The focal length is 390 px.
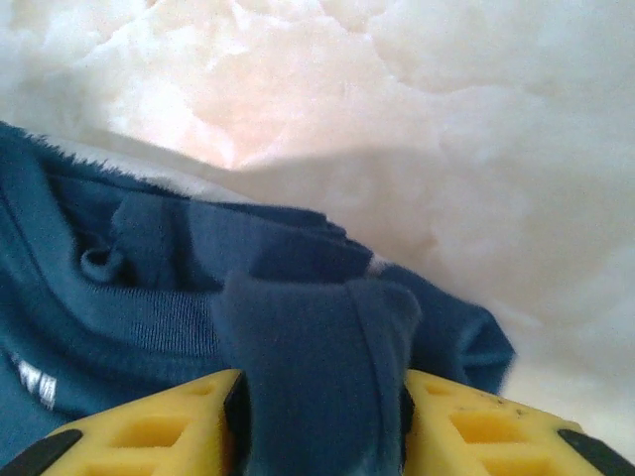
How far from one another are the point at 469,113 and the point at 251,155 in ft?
0.24

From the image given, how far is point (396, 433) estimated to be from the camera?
7.6 centimetres

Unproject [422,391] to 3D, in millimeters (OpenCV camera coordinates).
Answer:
(21, 30, 78)

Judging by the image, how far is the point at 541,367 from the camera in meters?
0.11

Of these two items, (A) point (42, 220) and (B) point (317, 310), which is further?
(A) point (42, 220)

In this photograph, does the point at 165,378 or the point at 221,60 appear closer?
the point at 165,378

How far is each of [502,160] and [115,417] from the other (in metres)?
0.11

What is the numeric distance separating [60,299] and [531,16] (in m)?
0.16

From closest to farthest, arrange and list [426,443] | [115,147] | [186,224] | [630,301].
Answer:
[426,443] → [630,301] → [186,224] → [115,147]

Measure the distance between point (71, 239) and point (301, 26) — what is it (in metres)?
0.11

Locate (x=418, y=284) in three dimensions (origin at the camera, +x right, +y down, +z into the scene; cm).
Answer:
(2.9, 1.2, 11.1)

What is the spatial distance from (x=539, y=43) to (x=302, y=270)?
0.09 metres

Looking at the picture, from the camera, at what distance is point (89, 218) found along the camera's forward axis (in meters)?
0.14

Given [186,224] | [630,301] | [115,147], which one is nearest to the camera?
[630,301]

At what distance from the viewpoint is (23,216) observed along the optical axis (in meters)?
0.14

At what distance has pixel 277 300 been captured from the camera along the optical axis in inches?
3.57

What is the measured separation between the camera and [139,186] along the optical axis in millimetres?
143

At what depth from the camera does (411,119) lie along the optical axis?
0.12 m

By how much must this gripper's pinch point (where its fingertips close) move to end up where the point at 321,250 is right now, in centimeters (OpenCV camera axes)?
(0.1, -3.3, 2.0)

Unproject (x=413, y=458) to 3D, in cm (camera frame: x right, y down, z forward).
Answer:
(1.9, 4.4, 7.8)

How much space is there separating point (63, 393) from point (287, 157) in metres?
0.10

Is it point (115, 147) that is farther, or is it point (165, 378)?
point (115, 147)

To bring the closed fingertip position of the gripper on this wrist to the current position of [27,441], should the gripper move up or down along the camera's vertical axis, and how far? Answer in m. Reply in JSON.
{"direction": "down", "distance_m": 0.023}

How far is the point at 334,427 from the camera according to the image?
0.08 m

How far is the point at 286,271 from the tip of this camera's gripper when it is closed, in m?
0.04

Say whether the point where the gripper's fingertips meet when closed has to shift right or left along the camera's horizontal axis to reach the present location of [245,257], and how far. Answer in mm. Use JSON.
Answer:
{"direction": "left", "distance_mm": 22}

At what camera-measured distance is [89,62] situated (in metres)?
0.17
